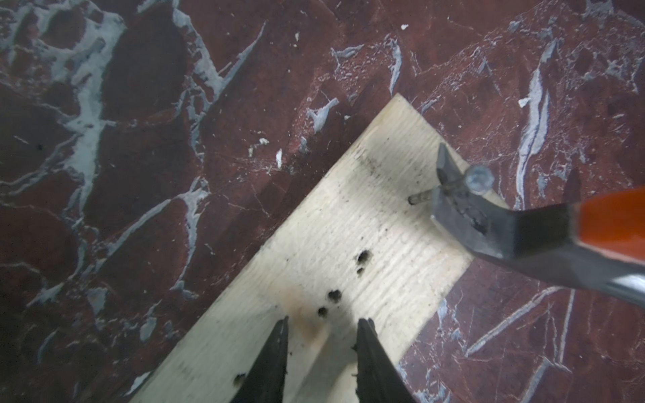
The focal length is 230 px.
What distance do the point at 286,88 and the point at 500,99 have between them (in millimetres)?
151

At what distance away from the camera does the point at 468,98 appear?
0.525 feet

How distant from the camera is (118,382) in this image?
126 mm

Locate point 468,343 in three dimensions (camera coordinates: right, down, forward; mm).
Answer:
(96, 88, 148)

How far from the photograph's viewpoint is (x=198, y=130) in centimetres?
13.9

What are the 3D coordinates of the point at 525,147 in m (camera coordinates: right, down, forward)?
(0.145, -0.035, 0.162)

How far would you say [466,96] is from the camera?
16.0 centimetres

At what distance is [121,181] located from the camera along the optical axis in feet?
0.434

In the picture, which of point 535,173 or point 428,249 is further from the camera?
point 535,173

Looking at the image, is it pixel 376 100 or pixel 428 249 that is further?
pixel 376 100

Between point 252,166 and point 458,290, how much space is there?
153mm

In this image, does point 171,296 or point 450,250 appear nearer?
point 450,250

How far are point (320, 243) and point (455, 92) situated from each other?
0.142 metres

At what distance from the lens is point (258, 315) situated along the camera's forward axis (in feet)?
0.317

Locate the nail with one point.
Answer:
(479, 180)

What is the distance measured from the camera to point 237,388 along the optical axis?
0.094 meters

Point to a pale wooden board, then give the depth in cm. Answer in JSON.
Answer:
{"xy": [348, 244], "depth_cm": 10.3}

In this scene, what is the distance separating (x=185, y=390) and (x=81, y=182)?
123 mm

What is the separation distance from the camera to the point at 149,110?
0.447 feet
